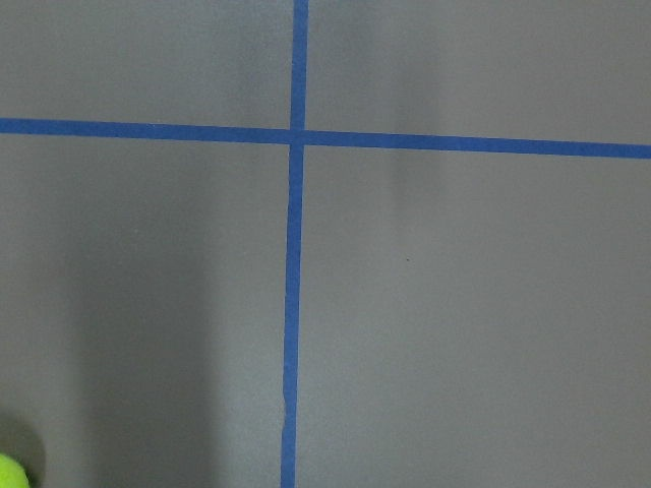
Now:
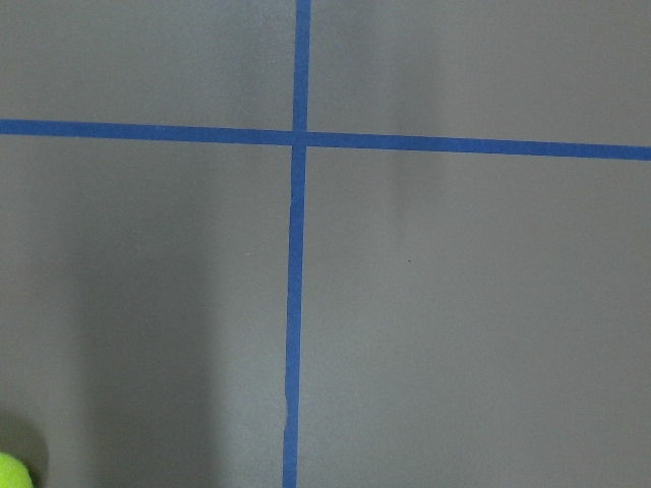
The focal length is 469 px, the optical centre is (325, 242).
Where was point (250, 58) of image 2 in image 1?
[248, 56]
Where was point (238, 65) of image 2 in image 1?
[235, 63]
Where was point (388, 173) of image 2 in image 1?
[386, 172]
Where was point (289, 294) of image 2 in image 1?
[287, 293]
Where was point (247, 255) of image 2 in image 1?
[245, 255]
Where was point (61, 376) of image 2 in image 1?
[58, 376]
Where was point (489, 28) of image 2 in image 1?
[489, 26]
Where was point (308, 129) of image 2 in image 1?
[306, 128]
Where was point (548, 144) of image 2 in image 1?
[548, 143]
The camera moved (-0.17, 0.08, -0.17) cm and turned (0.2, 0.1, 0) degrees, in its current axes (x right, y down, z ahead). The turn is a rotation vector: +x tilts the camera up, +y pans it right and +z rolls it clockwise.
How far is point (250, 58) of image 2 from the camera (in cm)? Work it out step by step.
In image 1: (248, 56)
Lens distortion: small
With the camera's turn undone = (248, 56) rotated by (-0.2, -0.1, 0) degrees = (247, 58)
Disparity in x = 247 - 250 = -3 px, too small to triangulate
Depth: about 32.3 cm
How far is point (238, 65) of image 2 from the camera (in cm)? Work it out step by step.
In image 1: (235, 63)
Lens distortion: small
With the camera's turn undone = (235, 63) rotated by (-0.2, -0.1, 0) degrees = (234, 65)
Disparity in x = 234 - 238 = -4 px, too small to triangulate
Depth: about 32.2 cm
